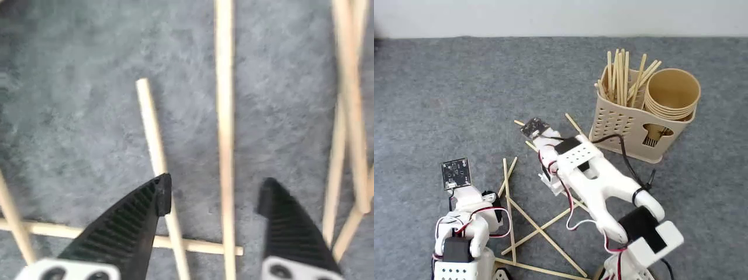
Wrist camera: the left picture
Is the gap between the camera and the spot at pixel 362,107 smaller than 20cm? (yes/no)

Yes.

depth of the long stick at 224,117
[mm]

121mm.

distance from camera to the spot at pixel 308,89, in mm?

120mm.

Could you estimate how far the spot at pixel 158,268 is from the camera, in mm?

161mm.

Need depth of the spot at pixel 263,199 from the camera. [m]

0.114m.

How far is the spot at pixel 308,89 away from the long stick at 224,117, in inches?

1.6in.

